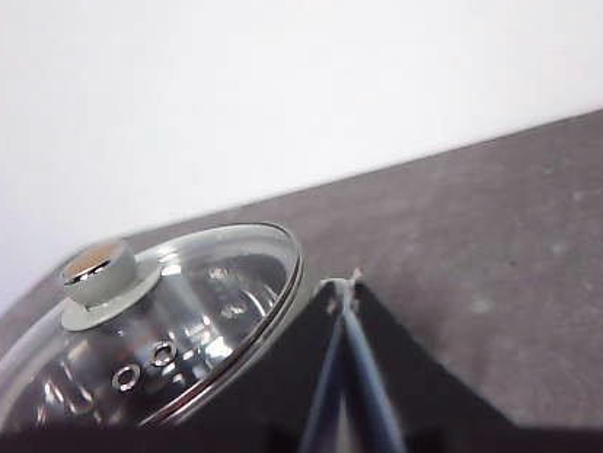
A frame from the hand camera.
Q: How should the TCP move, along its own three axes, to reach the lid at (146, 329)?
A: 12.5 centimeters to the left, then 17.4 centimeters down, then 23.9 centimeters forward
